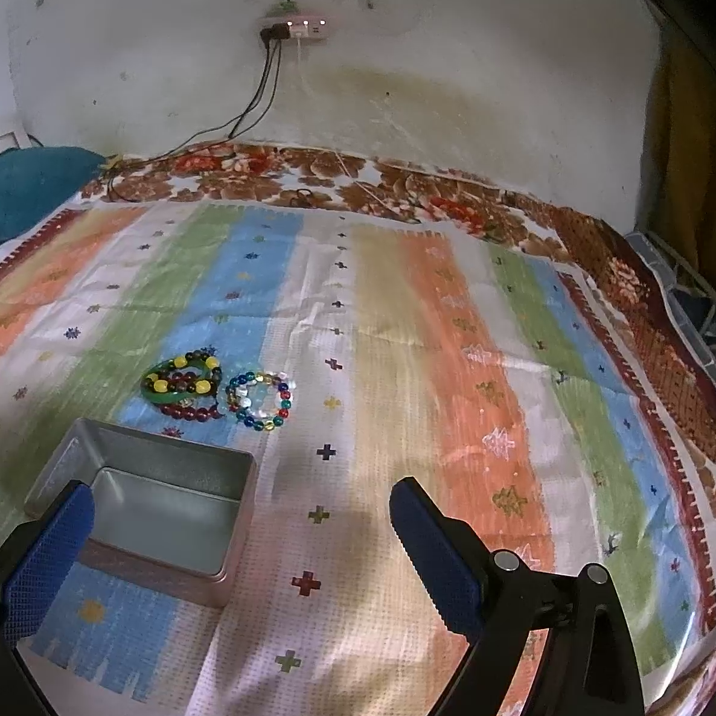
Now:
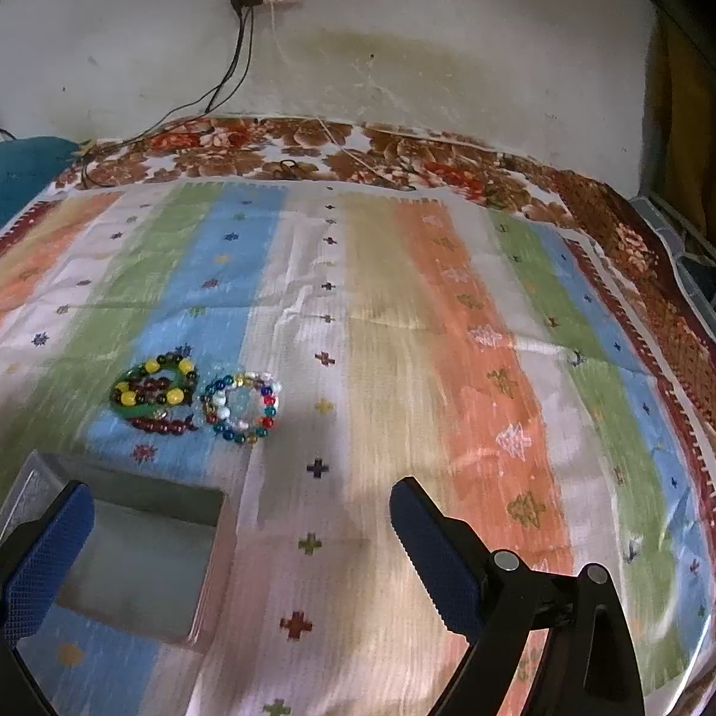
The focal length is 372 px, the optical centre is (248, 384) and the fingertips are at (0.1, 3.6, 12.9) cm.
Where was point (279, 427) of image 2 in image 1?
[293, 418]
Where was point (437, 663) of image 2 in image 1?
[431, 629]
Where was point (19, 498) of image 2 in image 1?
[59, 462]
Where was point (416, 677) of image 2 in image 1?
[413, 639]
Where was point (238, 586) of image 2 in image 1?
[254, 550]
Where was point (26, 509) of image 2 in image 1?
[64, 472]
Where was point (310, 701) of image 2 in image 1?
[318, 654]
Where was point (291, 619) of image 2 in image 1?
[302, 578]
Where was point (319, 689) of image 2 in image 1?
[326, 642]
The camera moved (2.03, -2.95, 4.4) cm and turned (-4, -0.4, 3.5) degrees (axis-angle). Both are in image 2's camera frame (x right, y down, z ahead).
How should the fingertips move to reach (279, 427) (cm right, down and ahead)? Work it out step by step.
In image 1: (293, 418)
Lens distortion: small
Corrected for the turn = (293, 418) rotated by (4, 0.4, -3.5) degrees = (297, 389)
Parallax in y = 389 - 427 = -38 px
Pixels from centre = 389 - 384 = 5 px
Depth = (focal length * move down - pixels from centre * move ahead) / parallax = (372 * (-2.95) - 5 * 4.4) / (-38) = (-1097.4 - 22) / (-38) = -1119.4 / (-38) = 29.5 cm
Right of the camera = (x - centre x) * depth / focal length = (279 - 248) * 29.5 / 372 = 2.5 cm
Down from the camera = (y - centre y) * depth / focal length = (427 - 384) * 29.5 / 372 = 3.4 cm
From the fingertips = (right, down, depth) - fingertips = (2.5, 3.4, 29.5) - (0.1, 3.6, 12.9) = (2.4, -0.2, 16.6) cm
Between the fingers? no
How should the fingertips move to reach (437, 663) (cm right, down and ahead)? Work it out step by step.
In image 1: (431, 629)
Lens distortion: too large to triangulate
Depth ~ 16.6 cm
Right of the camera ~ 12.3 cm
Down from the camera ~ 18.1 cm
From the fingertips = (right, down, depth) - fingertips = (12.3, 18.1, 16.6) - (0.1, 3.6, 12.9) = (12.2, 14.5, 3.7) cm
Between the fingers? no
